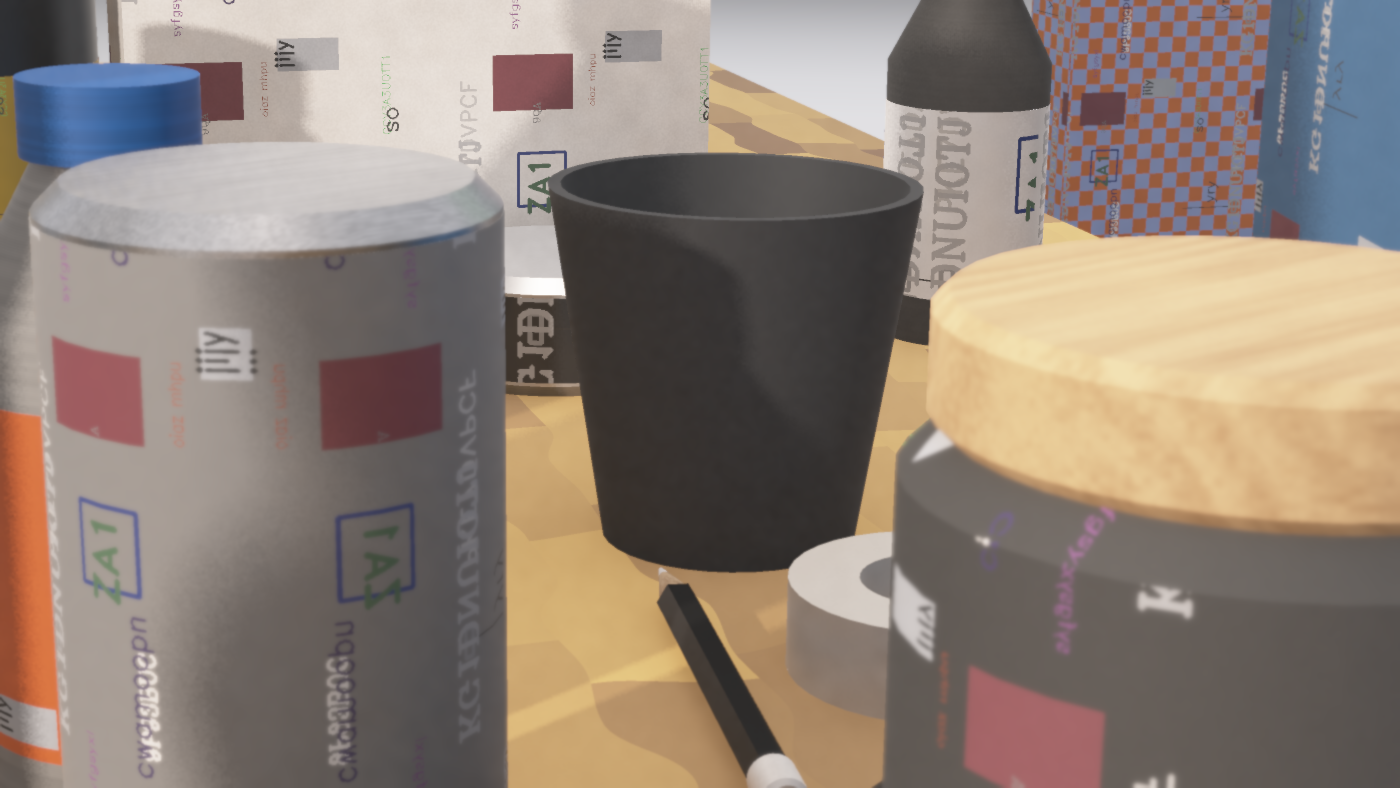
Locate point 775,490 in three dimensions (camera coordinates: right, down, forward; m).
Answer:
(0.017, 0.022, 0.525)

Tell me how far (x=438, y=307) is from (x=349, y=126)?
0.419 m

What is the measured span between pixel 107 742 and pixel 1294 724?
175 millimetres

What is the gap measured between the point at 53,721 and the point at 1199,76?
92.75 inches

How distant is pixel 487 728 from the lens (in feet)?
1.116

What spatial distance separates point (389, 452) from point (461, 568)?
0.93 inches

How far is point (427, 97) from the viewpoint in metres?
0.725

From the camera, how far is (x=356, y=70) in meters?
0.716

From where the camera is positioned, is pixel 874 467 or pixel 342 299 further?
pixel 874 467

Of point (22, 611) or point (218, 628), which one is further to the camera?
point (22, 611)

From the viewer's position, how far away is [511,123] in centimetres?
73.6

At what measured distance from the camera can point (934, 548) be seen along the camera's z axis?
0.791 feet

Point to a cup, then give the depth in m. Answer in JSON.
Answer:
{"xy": [731, 345], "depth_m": 0.509}

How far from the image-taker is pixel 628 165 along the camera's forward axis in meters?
0.569

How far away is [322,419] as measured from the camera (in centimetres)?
30.7

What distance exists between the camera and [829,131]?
3.783 ft

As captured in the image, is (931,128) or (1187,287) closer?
(1187,287)

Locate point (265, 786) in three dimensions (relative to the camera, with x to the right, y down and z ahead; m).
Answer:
(-0.059, 0.054, 0.319)
